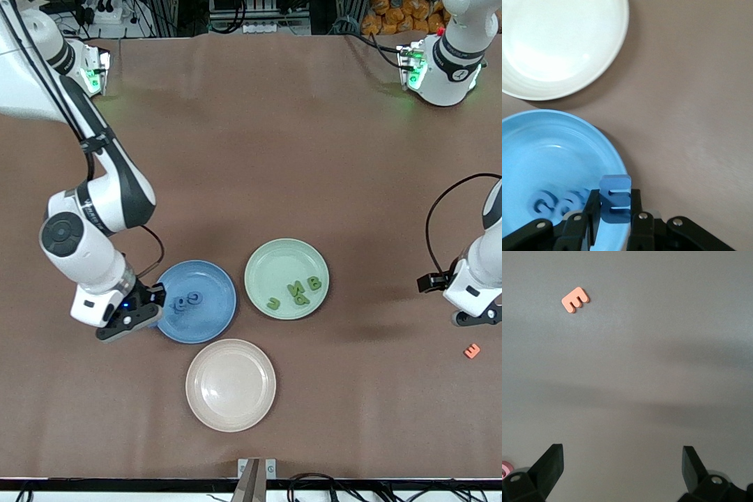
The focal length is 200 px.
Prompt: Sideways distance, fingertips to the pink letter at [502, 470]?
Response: 211 millimetres to the left.

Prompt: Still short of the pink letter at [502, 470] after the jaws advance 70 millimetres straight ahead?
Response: Yes.

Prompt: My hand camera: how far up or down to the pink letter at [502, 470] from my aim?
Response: Around 104 millimetres down, I think.

